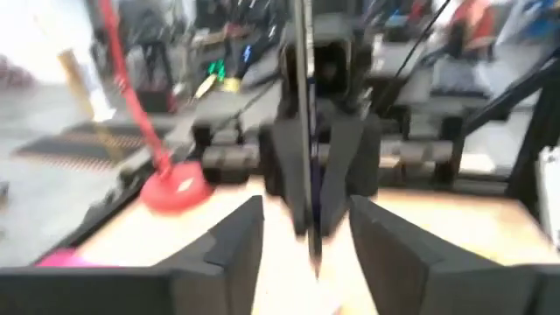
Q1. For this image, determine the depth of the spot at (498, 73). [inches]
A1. 38.2

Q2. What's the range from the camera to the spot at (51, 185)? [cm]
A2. 237.1

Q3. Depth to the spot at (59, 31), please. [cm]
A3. 381.0

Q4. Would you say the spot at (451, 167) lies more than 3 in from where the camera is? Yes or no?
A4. Yes.

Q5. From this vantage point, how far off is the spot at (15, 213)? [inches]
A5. 80.1

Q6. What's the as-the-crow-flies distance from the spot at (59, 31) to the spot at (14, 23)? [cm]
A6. 43.8

